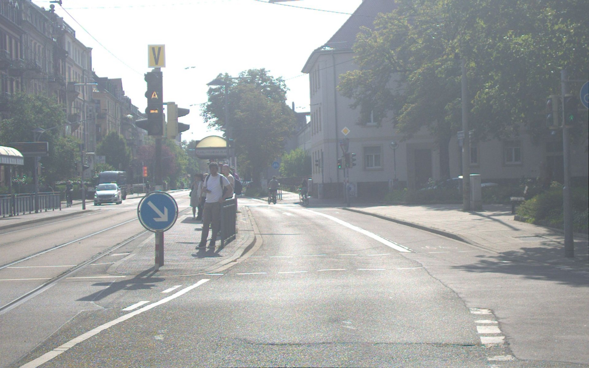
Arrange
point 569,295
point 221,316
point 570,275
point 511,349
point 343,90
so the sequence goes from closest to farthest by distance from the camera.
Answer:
point 511,349 < point 221,316 < point 569,295 < point 570,275 < point 343,90

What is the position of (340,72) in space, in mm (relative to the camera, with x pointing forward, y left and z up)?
(73266, -3306, 7467)

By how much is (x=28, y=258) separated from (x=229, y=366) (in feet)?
43.6

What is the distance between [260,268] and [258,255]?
3.34 meters

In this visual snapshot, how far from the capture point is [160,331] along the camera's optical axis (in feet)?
34.2

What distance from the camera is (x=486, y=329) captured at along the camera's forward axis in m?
10.5

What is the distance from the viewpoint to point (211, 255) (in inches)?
794

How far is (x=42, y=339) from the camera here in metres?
9.94

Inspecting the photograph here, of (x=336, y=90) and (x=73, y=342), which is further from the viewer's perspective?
(x=336, y=90)

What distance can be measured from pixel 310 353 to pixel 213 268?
834cm

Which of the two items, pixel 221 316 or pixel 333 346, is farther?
pixel 221 316

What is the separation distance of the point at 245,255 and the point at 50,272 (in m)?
4.46

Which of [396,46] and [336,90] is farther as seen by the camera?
[336,90]

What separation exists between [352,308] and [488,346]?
2.91 m

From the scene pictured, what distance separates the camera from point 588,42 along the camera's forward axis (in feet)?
79.5

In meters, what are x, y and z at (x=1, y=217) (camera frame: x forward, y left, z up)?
(39.26, 10.86, -1.37)

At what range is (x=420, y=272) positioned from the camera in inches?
676

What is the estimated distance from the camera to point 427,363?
28.3ft

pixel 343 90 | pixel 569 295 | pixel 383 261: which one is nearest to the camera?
pixel 569 295

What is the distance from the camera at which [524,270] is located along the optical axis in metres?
17.4

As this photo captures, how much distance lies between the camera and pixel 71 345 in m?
9.53

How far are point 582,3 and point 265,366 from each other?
1719 centimetres

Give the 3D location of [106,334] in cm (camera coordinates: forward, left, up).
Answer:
(1013, 179, -147)
